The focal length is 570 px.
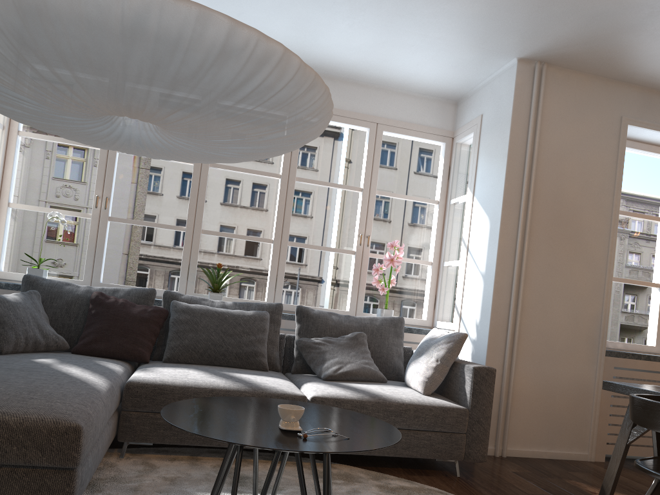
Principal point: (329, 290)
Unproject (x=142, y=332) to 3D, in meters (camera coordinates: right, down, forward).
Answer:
(-1.16, 0.26, 3.53)

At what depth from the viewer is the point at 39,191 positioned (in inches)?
2238

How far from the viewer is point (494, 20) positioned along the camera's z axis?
356 centimetres

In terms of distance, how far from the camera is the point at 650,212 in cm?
5322

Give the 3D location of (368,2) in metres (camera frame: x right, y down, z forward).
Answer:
(0.24, -1.78, 3.52)

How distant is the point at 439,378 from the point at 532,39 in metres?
2.29

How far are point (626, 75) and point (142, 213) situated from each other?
57964mm

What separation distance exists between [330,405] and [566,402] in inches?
78.0

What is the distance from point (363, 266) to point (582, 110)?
2004mm

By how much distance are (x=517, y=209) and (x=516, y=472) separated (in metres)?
1.77

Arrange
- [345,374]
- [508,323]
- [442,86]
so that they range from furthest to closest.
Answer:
[442,86] > [508,323] > [345,374]

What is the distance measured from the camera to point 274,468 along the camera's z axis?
1.85 m

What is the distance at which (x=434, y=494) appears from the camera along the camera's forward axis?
289 cm

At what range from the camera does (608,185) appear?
4191 mm

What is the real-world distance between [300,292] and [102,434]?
55.4m

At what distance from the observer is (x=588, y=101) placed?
4156 millimetres

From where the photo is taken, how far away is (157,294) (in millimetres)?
4367

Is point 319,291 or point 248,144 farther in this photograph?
point 319,291

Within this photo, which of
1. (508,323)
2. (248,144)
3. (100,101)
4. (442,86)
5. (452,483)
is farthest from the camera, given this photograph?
(442,86)

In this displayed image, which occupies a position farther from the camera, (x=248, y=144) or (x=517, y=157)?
(x=517, y=157)

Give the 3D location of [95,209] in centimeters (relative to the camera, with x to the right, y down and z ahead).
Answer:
(-175, -60, 427)

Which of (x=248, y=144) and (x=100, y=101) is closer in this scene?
(x=100, y=101)

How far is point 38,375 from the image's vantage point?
253 cm
